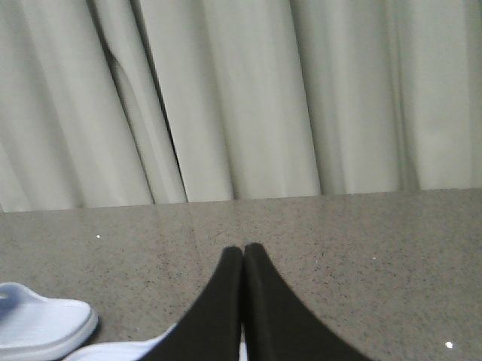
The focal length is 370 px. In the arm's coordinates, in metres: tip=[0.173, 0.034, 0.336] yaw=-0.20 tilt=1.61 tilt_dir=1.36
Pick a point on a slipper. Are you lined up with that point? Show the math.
Slipper: at (42, 329)
Spot straight below the gripper: below the image
Gap right in the image ≈ -0.273 m
Gap up in the image ≈ 0.263 m
Image right, in the arm's axes = (cos(yaw), sin(yaw)) = (cos(-0.20), sin(-0.20)) = (0.980, -0.199)
Image up, in the arm's axes = (-sin(yaw), cos(yaw)) = (0.199, 0.980)
Move = gap right · image right + gap up · image up = -0.273 · (0.980, -0.199) + 0.263 · (0.199, 0.980) = (-0.215, 0.312) m
Target = tip + move = (0.173, 0.034) + (-0.215, 0.312) = (-0.042, 0.346) m
Length of the move = √((-0.215)² + 0.312²) = 0.379 m
Lined up (within 0.02 m)? 0.379 ≥ 0.02, so no
